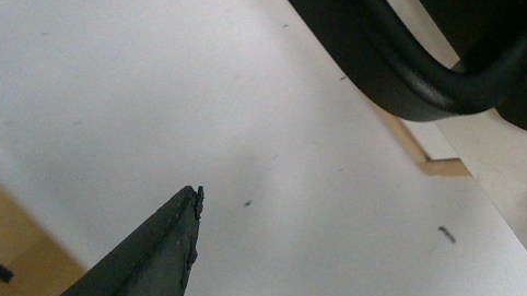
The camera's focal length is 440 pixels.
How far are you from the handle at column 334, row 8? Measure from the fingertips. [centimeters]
Approximately 4.6 centimeters

